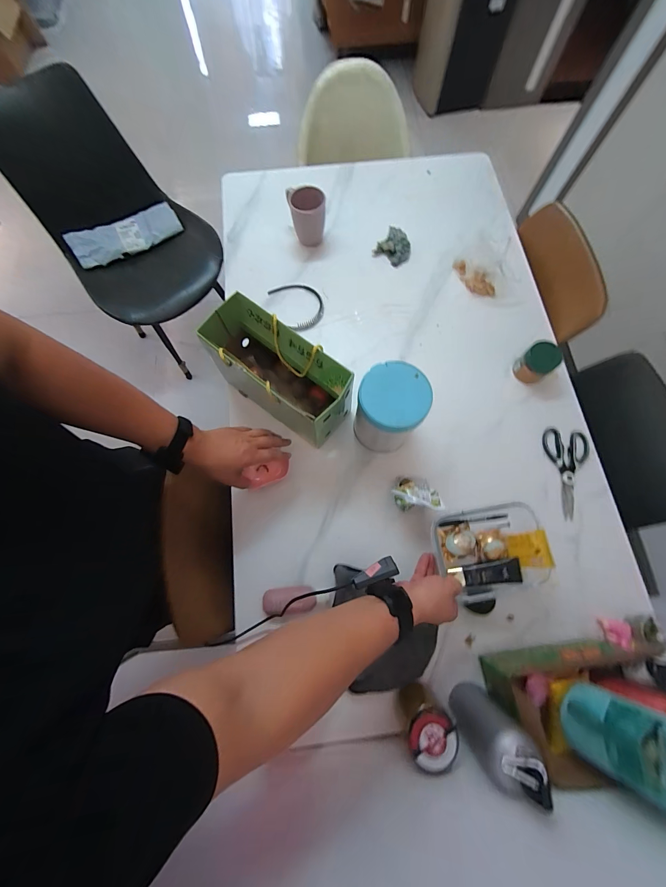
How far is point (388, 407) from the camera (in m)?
0.578
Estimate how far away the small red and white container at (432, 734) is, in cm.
51.5
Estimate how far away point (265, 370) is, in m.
0.608
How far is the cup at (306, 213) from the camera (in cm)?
82.6
